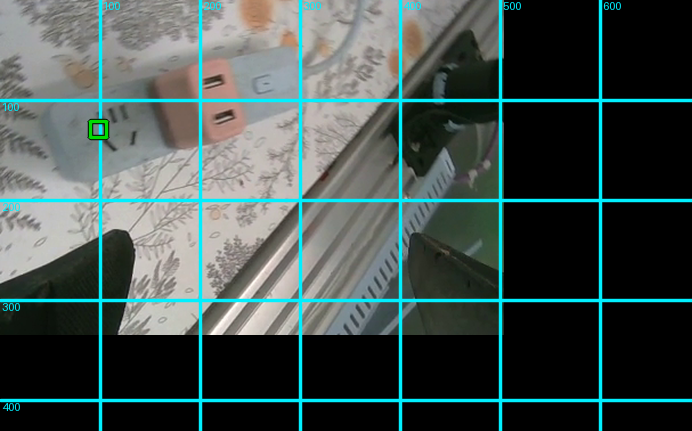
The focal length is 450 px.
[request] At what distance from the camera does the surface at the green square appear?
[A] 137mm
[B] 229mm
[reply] B
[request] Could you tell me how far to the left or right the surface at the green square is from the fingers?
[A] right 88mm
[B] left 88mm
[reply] B
